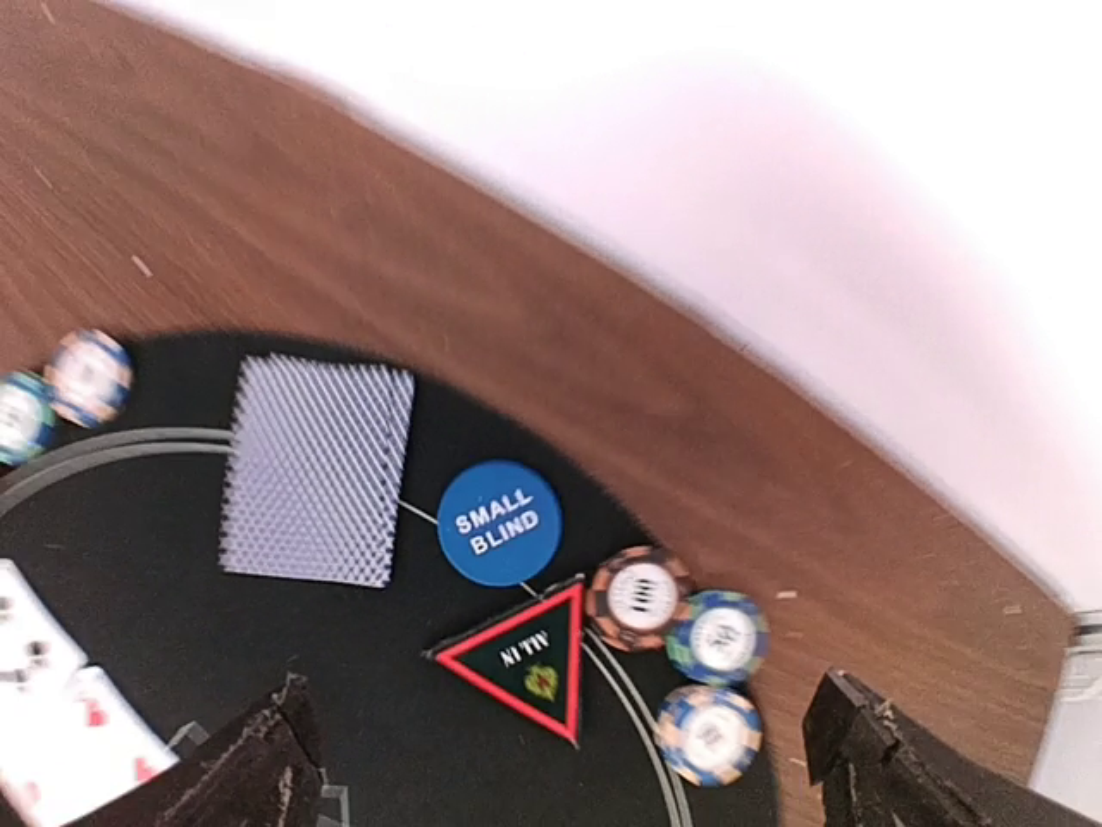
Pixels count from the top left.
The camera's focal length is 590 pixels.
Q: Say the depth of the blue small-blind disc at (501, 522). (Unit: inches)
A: ~8.8 inches
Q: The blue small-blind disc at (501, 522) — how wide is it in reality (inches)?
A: ~1.9 inches
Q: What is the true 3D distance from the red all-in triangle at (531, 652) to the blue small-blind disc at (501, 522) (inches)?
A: ~2.0 inches
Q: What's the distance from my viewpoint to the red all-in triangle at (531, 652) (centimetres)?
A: ~20.8 centimetres
